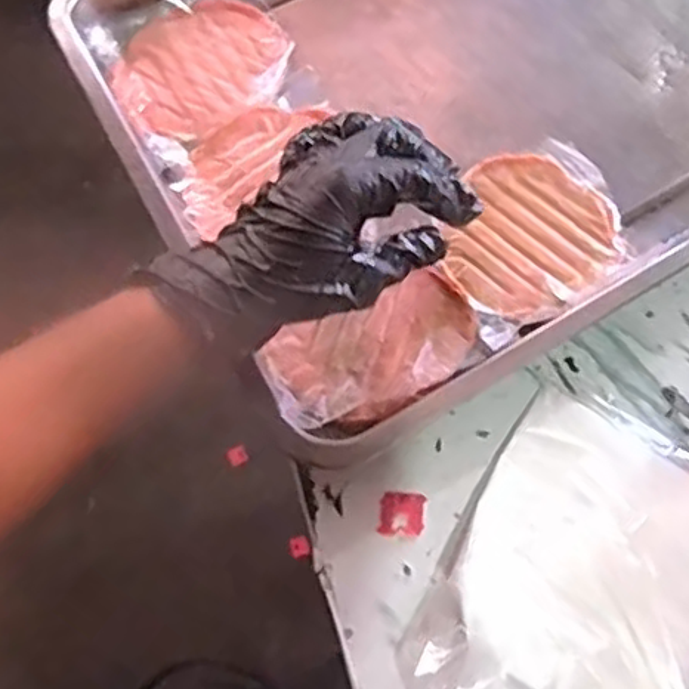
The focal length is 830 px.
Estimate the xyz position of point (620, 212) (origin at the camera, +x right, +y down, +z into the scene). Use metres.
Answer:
(0.168, -0.080, 0.487)

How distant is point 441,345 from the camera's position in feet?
1.489

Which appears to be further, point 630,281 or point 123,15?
point 123,15

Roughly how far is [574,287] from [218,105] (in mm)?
260

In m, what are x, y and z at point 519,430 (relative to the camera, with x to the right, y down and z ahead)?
(0.095, 0.046, 0.449)

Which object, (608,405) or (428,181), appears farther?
(608,405)

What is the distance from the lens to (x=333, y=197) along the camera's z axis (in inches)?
15.37

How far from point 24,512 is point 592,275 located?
0.312 metres

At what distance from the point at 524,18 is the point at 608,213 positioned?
0.177 m

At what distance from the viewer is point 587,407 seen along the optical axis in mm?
454

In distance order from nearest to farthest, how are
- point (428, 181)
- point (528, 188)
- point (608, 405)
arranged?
1. point (428, 181)
2. point (608, 405)
3. point (528, 188)

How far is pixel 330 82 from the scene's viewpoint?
1.816ft

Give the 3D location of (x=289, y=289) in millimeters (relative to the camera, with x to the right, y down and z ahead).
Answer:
(-25, -26, 391)

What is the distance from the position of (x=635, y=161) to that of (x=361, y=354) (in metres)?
0.220

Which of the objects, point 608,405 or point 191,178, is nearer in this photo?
point 608,405

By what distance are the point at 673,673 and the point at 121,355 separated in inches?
11.59

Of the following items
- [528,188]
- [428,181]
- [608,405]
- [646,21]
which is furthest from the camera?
[646,21]

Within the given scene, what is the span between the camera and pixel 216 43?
56.3 centimetres

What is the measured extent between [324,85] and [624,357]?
26.8 centimetres

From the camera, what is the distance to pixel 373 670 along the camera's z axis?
42.0 cm

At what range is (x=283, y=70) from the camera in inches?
21.70

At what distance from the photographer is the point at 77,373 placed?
1.262 ft

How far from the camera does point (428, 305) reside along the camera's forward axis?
475 mm
